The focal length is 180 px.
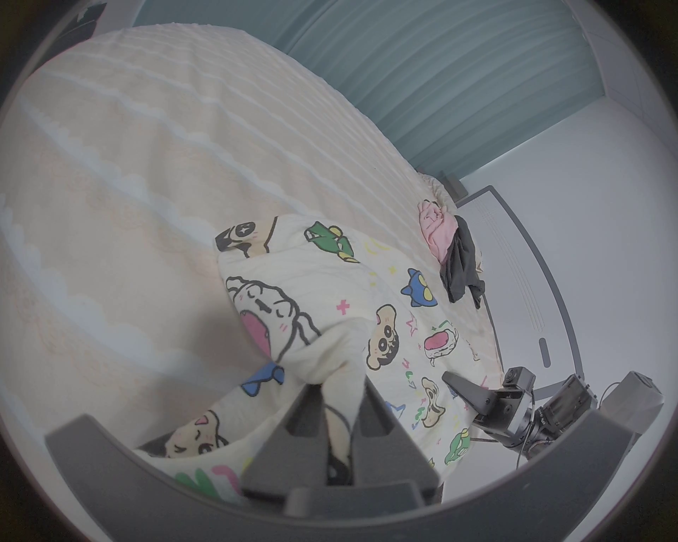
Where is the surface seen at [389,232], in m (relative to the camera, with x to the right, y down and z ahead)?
(0.084, -0.064, 0.290)

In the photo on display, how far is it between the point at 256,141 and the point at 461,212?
1.587 metres

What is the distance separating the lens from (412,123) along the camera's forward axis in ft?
3.475

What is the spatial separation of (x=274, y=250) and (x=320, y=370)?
69 mm

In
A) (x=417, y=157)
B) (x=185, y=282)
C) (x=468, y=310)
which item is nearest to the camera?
(x=185, y=282)

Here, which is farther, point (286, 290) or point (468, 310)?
point (468, 310)

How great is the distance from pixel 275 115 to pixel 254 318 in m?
0.288

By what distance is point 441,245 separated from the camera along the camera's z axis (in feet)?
1.466

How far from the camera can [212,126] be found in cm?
12.6

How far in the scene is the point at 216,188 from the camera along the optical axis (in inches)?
4.46

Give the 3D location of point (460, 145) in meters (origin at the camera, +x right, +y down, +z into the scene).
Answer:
(1.035, -1.063, 1.176)

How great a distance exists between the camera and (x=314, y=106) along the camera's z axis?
34.6cm

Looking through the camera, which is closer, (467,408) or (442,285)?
(467,408)

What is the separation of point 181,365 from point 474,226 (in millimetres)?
1575

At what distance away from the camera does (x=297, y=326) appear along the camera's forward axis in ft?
0.259

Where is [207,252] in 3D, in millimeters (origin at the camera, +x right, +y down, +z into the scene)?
(-78, -11, 95)

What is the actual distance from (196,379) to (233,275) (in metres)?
0.058

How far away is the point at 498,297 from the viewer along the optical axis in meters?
0.863

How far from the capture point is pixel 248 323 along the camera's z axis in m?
0.086

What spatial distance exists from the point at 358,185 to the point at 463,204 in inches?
57.77

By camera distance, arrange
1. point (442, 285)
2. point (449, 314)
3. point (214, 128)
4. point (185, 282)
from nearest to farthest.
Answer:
point (185, 282) < point (214, 128) < point (449, 314) < point (442, 285)

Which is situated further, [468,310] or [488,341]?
[488,341]

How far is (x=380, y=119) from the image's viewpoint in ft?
3.475
